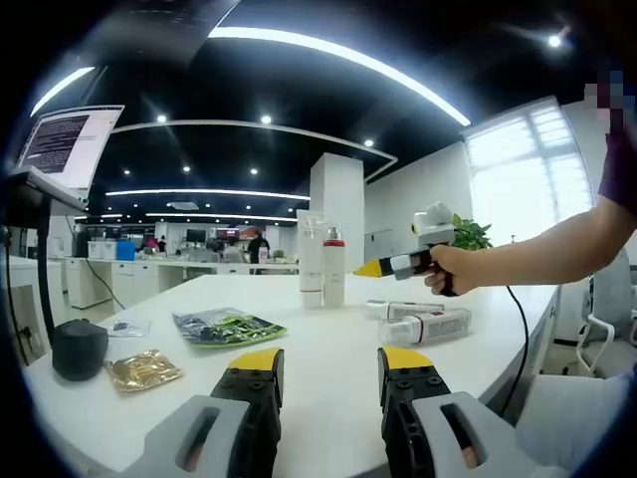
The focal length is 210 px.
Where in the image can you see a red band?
[334,243]

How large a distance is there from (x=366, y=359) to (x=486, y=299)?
415mm

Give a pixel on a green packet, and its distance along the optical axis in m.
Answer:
[227, 327], 0.228 m

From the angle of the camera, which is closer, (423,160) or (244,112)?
(244,112)

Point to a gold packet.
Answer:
[142, 370]

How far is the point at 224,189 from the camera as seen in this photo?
426.4 cm

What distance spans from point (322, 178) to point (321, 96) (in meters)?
1.279

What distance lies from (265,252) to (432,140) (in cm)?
308.6

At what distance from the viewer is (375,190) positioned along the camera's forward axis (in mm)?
4056

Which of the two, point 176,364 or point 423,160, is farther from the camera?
point 423,160

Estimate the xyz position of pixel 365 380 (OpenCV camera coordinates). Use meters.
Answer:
(0.029, 0.097, 0.135)

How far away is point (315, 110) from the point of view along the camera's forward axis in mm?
2217

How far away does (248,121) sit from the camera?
217.0 centimetres

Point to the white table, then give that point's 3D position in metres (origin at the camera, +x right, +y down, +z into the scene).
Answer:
[328,398], at (0.001, 0.095, 0.112)

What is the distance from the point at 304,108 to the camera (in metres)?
2.170

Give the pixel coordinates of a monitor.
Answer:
[70, 145]

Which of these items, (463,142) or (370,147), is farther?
(370,147)

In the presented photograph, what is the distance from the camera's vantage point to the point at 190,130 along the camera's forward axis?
7.552 feet

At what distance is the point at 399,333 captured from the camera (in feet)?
0.647

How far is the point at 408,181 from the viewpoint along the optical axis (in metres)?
3.235

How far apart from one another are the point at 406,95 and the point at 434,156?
122.1 centimetres

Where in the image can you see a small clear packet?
[124, 327]

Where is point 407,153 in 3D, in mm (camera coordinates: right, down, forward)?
(1325, -1601, 3034)
